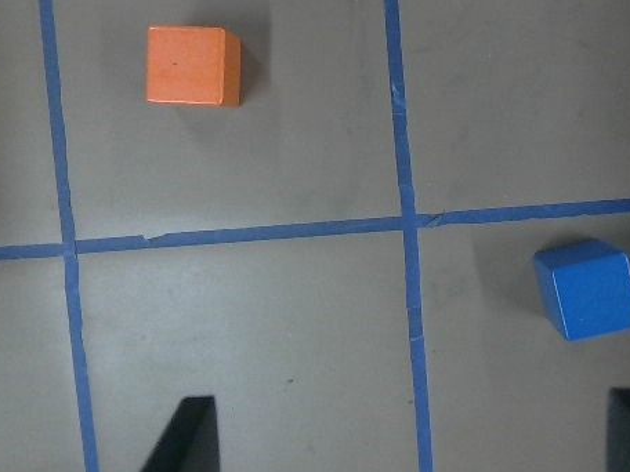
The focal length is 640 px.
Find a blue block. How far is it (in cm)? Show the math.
Pixel: (586, 282)
Endpoints: (577, 244), (598, 334)
Apparent span = √((598 - 577)² + (334 - 244)²) = 92 px
Real span ≈ 6.1 cm
Depth = focal length · real span / apparent span = 640 · 6.1 / 92 = 42.4 cm
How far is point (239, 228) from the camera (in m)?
0.46
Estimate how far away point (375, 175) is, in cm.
45.3
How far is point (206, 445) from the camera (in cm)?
13.6
